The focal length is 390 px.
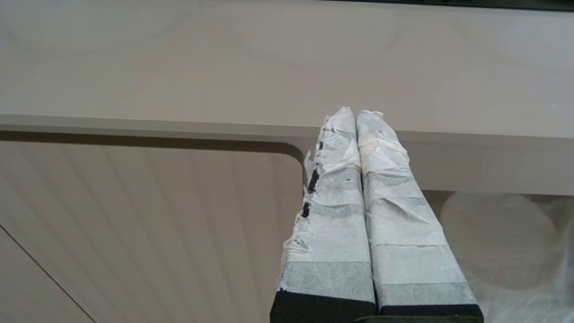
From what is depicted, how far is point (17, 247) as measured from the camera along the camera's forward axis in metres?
0.575

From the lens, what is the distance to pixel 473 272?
70.8cm

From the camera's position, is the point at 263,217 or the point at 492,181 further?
the point at 263,217

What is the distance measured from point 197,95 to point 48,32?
243mm

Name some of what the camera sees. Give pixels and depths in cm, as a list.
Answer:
- thin white cloth (538, 287): 68.9 cm

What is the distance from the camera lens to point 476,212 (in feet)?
2.584

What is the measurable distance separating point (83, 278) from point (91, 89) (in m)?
0.332

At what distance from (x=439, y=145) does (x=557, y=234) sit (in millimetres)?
557

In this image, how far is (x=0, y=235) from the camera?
1.811 ft

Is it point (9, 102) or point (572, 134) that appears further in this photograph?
point (9, 102)

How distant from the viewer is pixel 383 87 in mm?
414

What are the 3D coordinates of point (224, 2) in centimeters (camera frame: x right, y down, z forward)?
(-8.6, -22.2, 55.1)

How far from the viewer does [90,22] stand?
0.522 metres

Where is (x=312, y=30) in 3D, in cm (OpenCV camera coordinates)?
(3.4, -16.7, 49.5)

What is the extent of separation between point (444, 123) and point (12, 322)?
2.756 ft

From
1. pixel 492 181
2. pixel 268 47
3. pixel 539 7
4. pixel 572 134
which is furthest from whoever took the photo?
pixel 539 7

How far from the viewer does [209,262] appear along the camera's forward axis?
560mm

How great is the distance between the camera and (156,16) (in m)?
0.528
